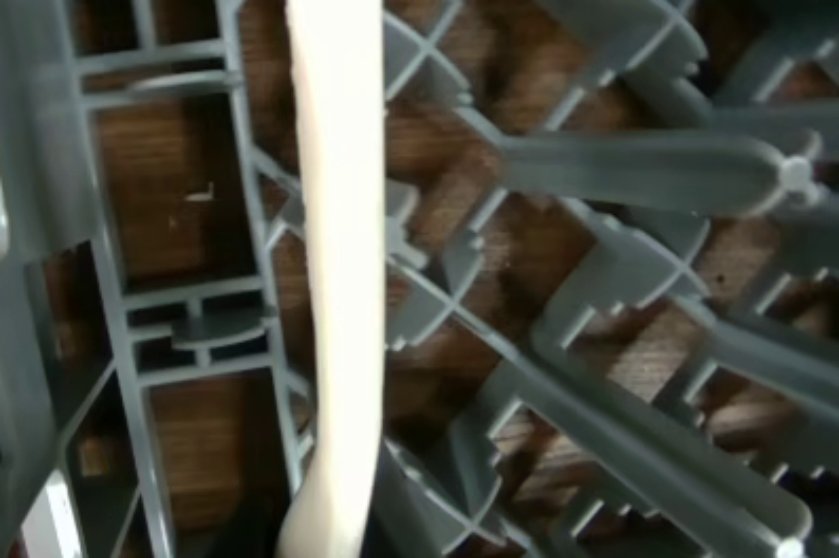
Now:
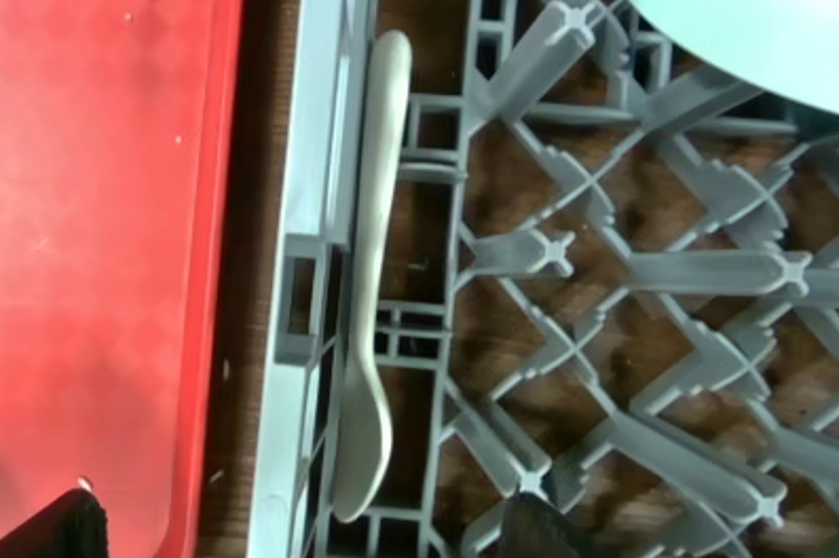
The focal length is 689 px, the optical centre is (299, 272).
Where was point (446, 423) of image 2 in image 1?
[302, 431]
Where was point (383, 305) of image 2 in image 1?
[165, 297]
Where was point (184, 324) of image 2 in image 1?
out of view
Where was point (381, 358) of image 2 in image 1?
[180, 373]
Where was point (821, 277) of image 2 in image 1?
[754, 119]
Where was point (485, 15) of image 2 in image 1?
out of view
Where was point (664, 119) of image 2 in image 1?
out of view
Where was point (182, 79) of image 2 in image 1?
out of view
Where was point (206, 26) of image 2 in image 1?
out of view
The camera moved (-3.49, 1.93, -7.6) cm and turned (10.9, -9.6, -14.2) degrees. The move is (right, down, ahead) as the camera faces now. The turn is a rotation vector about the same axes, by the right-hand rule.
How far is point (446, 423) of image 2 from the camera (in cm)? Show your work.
Match in image 1: (302, 431)
Lens distortion: small
Without the rotation = (302, 431) rotated by (-10.9, 9.6, 14.2) degrees = (362, 589)
Disparity in y = 589 - 423 = 166 px
Pixels from centre = 589 - 272 = 317 px
Depth = (focal length * move down - pixels from centre * move ahead) / disparity = (689 * 1.93 - 317 * (-7.6)) / 166 = (1329.77 - (-2409.2)) / 166 = 3738.97 / 166 = 22.5 cm
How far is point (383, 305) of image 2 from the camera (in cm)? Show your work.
Match in image 1: (165, 297)
Lens distortion: small
Without the rotation = (165, 297) rotated by (-10.9, 9.6, 14.2) degrees = (261, 408)
Disparity in x = 261 - 383 = -122 px
Pixels from centre = 261 - 299 = -38 px
Depth = (focal length * move right - pixels from centre * move ahead) / disparity = (689 * (-3.49) - (-38) * (-7.6)) / (-122) = (-2404.61 - 288.8) / (-122) = -2693.41 / (-122) = 22.1 cm
